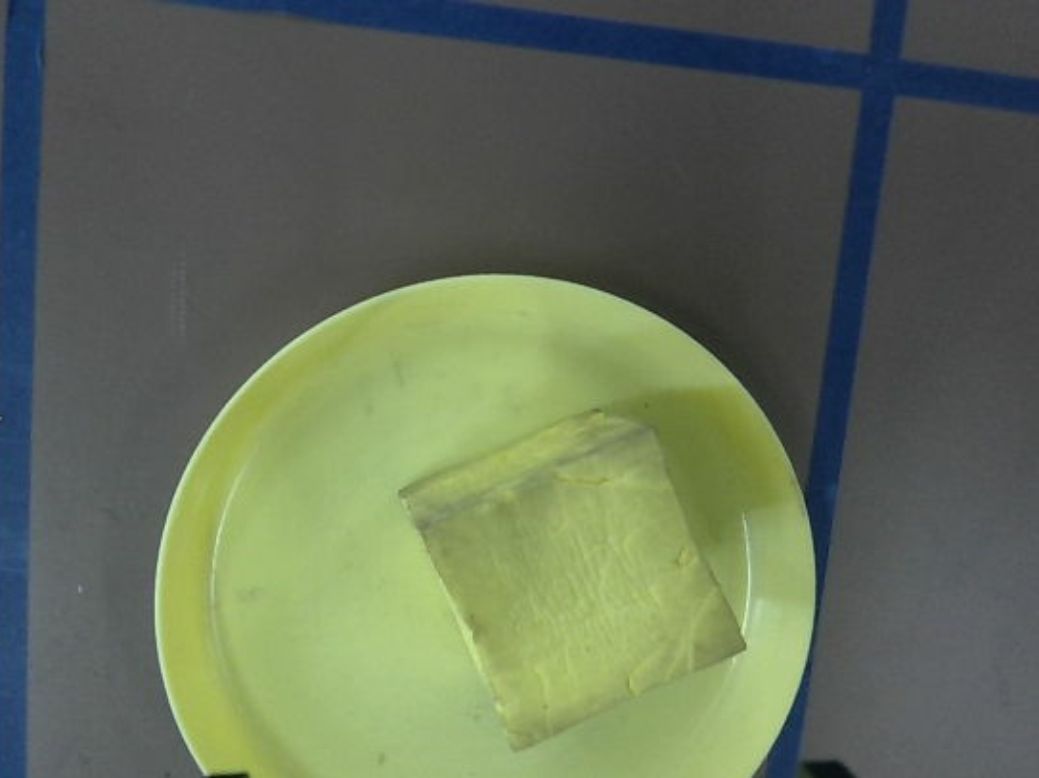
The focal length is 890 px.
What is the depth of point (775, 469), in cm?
25.1
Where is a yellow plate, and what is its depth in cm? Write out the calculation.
Pixel: (316, 664)
Opposite edges: (157, 595), (812, 595)
Apparent span = 812 − 157 = 655 px
True span ≈ 18.7 cm
Distance = focal length × true span / apparent span = 890 × 18.7 / 655 = 25.4 cm
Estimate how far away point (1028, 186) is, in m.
0.26
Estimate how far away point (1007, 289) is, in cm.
26.5
